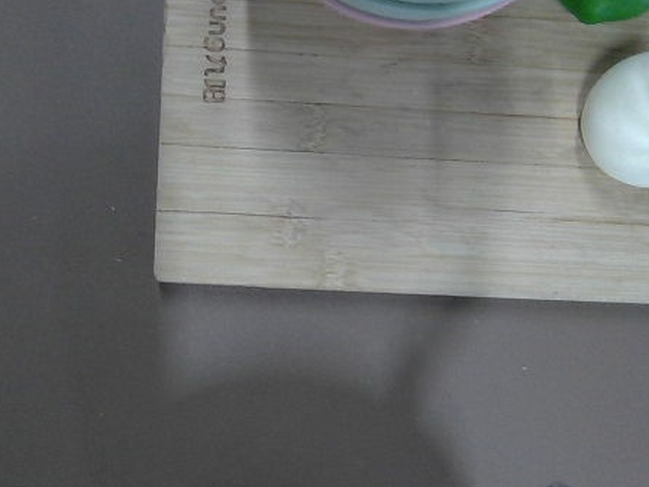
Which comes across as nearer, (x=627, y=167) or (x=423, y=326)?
(x=627, y=167)

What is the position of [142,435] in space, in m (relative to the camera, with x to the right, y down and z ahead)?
(-0.090, 0.095, 0.335)

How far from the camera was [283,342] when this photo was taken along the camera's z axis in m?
0.334

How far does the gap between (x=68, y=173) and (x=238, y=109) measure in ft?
0.294

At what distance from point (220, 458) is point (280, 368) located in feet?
0.178

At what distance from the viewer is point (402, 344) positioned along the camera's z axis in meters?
0.338

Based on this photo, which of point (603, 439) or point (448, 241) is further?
point (603, 439)

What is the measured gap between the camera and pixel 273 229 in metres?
0.311

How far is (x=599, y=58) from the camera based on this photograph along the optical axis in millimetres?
312

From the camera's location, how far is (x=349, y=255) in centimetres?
31.5

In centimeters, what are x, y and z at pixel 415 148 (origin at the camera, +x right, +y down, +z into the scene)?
(4.2, -4.4, 31.1)

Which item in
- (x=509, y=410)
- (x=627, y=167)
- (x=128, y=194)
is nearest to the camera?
(x=627, y=167)

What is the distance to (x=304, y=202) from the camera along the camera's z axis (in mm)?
311

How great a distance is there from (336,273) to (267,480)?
113 mm

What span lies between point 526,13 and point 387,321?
0.160 meters

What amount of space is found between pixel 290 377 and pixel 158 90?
0.155 meters

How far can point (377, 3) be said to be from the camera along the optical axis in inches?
8.89

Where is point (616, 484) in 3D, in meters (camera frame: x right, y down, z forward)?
(0.149, 0.123, 0.353)

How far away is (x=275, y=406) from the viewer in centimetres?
33.7

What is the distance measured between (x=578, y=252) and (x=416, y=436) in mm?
121

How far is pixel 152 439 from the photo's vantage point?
0.335 m

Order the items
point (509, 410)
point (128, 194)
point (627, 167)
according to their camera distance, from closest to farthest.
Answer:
point (627, 167) → point (128, 194) → point (509, 410)
